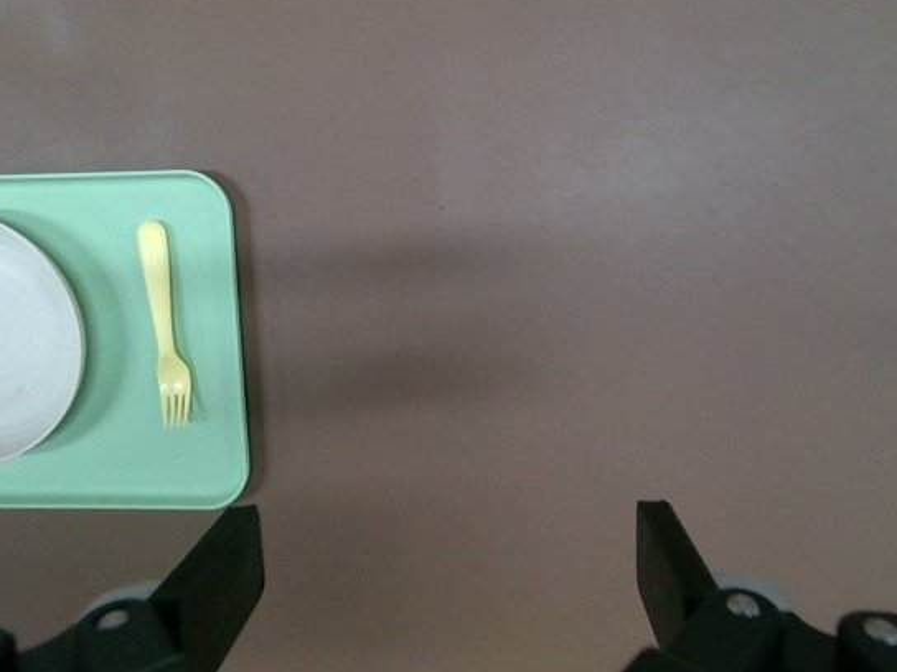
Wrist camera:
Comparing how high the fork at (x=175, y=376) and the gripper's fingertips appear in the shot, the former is higher.
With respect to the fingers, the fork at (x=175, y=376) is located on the left.
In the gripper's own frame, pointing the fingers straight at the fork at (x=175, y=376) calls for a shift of 9.2 inches left and 2.1 inches down.
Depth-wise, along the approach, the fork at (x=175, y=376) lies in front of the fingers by 13.1 inches.
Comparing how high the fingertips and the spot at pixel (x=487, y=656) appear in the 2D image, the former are higher.
